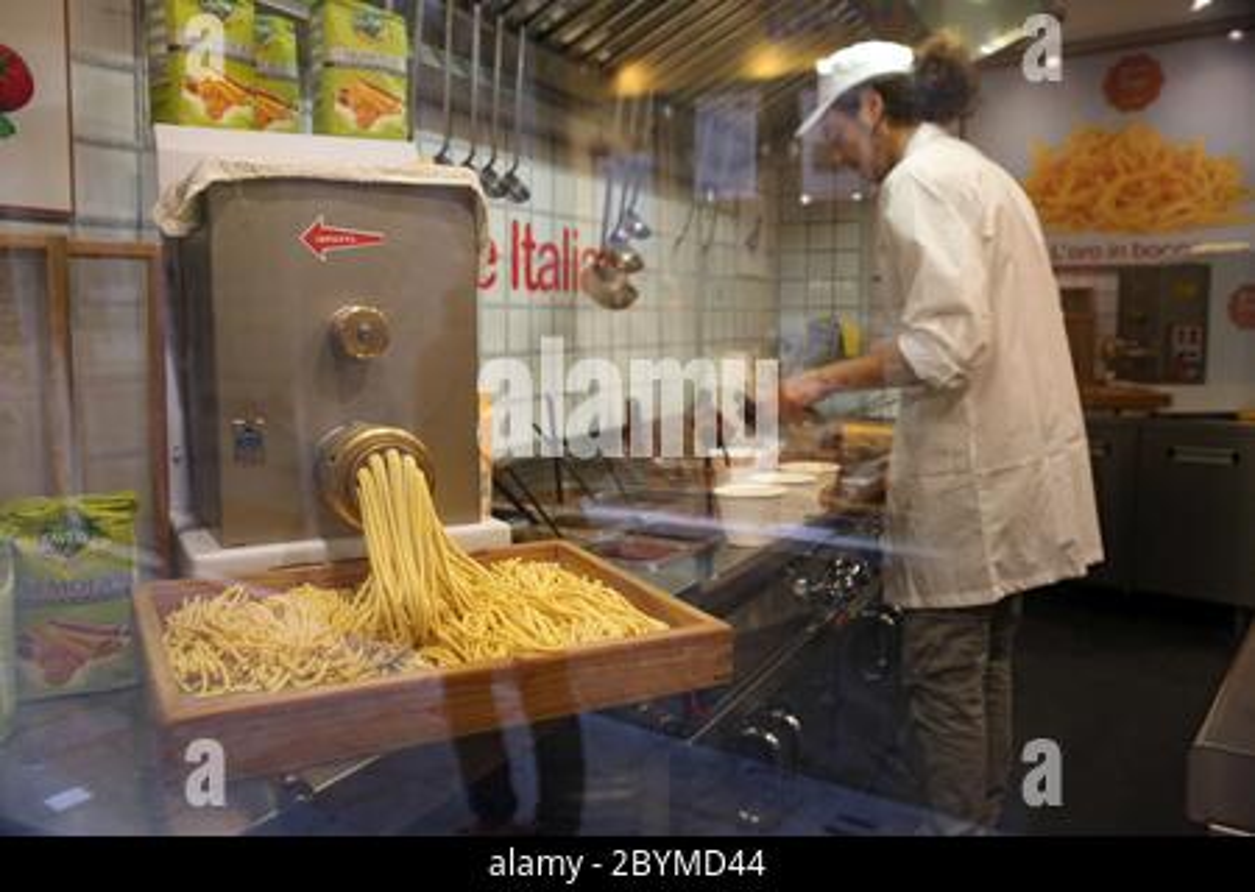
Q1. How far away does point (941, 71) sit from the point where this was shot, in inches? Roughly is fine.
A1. 88 in.

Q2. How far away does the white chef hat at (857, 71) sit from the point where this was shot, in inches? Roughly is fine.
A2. 93 in.

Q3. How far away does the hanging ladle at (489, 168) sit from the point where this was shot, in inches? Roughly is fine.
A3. 98 in.

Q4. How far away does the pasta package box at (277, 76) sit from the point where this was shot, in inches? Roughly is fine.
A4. 73 in.

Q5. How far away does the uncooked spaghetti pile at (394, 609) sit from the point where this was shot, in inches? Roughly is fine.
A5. 58 in.

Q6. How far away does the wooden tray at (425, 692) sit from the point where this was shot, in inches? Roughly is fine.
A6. 53 in.

